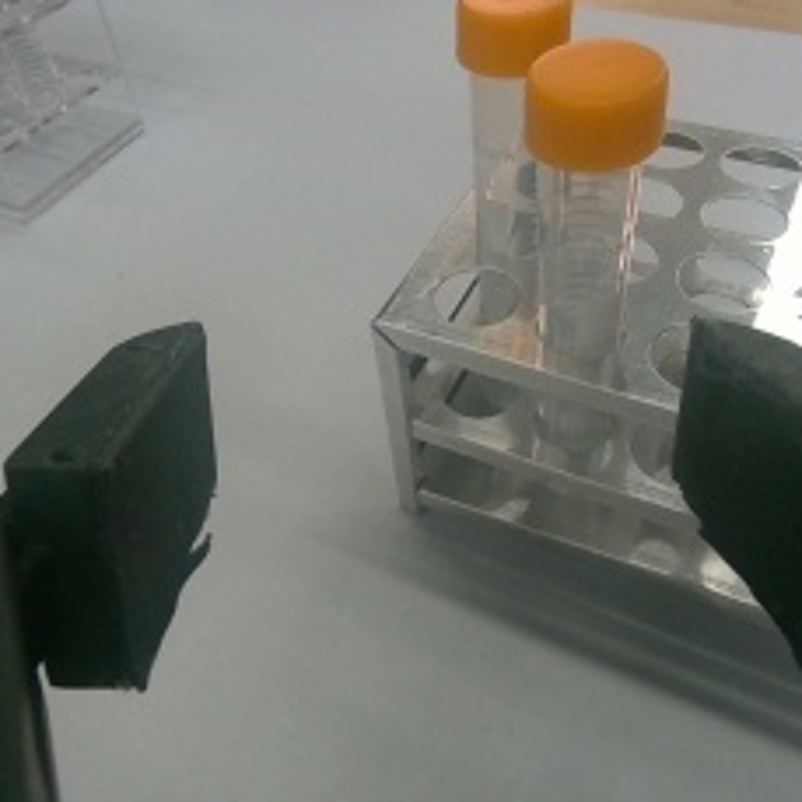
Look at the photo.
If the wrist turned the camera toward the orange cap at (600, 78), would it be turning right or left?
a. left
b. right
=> b.
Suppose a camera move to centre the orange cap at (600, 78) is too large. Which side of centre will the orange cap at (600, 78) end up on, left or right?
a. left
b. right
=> a.
